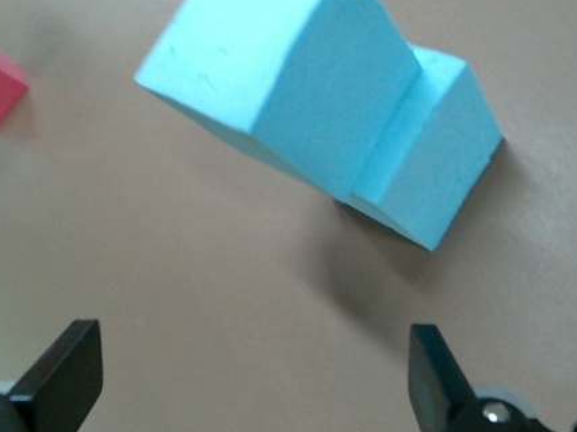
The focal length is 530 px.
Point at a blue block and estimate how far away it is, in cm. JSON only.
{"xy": [440, 141], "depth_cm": 19.8}
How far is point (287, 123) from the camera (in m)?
0.153
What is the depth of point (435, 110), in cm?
18.9
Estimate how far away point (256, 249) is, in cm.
27.4
